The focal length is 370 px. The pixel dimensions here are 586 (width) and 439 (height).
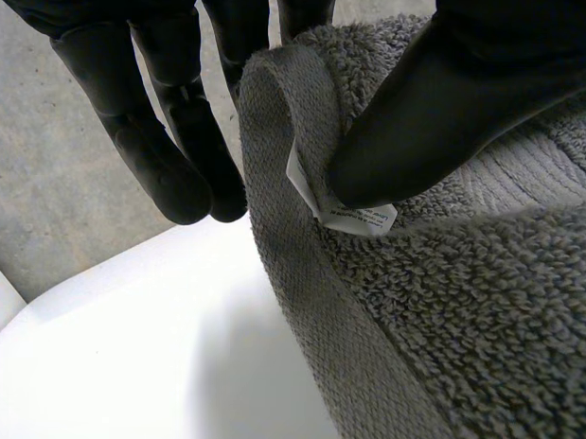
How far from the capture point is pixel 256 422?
13.5 centimetres

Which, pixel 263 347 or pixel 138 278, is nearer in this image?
pixel 263 347

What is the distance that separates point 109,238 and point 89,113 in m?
0.166

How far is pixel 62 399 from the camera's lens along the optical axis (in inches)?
8.18

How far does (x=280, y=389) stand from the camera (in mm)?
145

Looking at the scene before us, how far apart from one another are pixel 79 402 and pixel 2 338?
0.270 meters

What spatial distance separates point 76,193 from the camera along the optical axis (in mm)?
483

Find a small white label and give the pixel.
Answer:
(358, 218)

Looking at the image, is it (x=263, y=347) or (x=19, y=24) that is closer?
(x=263, y=347)

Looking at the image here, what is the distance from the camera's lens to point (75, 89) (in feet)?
1.489

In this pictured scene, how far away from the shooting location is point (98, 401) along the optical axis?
0.189 metres

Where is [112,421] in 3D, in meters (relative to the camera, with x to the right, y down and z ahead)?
(-0.084, 0.094, 0.170)

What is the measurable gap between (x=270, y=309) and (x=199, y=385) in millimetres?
53

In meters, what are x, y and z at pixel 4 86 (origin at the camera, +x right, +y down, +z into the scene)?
(-0.342, -0.158, 0.436)

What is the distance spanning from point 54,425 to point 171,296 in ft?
0.351

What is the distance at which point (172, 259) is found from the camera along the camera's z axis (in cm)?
36.7

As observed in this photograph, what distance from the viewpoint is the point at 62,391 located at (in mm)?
217

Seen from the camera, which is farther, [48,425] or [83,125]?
[83,125]
